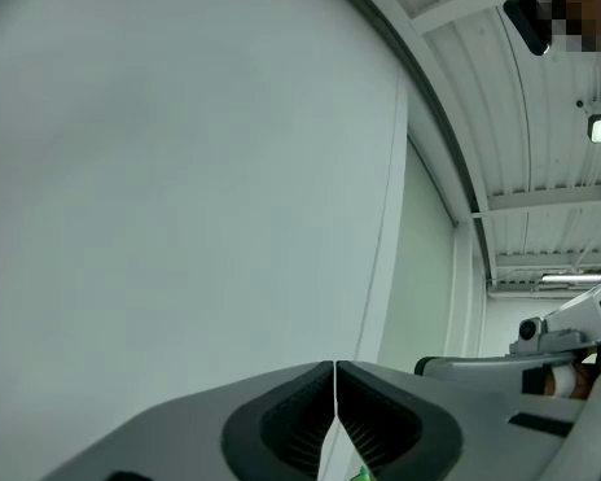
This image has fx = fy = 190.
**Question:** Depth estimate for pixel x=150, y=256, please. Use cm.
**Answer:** 20.6cm

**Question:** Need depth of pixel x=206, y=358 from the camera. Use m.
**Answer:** 0.217m

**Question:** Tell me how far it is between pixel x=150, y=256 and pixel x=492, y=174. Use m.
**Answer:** 2.569m

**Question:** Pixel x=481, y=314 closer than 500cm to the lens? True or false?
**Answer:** true

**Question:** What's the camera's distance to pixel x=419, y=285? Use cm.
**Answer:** 102.5cm

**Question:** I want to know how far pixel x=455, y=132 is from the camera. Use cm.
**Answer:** 113.4cm

